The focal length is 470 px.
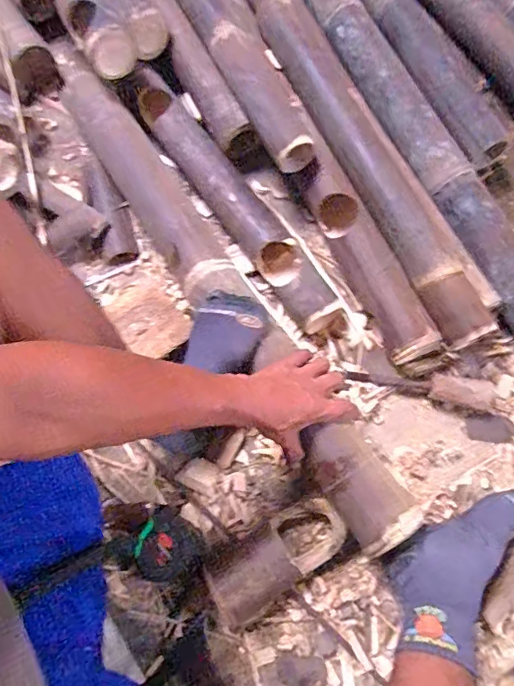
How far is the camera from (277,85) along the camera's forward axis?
740 mm

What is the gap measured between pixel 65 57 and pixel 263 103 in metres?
0.40

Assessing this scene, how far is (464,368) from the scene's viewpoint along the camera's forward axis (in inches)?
26.43

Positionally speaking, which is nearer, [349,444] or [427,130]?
[349,444]

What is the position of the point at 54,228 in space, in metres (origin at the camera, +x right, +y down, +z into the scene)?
(-0.324, -0.182, 0.766)

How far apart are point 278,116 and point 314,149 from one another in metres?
0.09

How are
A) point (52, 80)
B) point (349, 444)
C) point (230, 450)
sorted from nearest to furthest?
point (349, 444) < point (230, 450) < point (52, 80)

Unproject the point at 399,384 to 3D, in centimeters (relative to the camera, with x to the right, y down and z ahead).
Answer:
(20.9, 6.1, 69.2)

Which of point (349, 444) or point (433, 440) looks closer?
point (349, 444)

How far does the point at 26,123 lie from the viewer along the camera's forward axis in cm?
84.4

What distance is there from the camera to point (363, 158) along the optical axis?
0.69 metres

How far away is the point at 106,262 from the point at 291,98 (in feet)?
1.28

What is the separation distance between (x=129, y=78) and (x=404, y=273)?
57.0 cm

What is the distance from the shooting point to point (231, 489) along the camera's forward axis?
666 millimetres

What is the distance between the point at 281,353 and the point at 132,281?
29.7 centimetres

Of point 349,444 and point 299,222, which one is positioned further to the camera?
point 299,222

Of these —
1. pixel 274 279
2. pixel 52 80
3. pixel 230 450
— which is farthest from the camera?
pixel 52 80

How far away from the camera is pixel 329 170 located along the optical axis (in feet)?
2.37

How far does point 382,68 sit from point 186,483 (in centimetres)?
72.2

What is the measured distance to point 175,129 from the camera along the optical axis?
2.677 ft

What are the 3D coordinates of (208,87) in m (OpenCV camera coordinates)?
(-0.077, -0.409, 0.770)

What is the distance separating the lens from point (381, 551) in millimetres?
532

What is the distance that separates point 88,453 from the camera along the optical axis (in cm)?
68.0
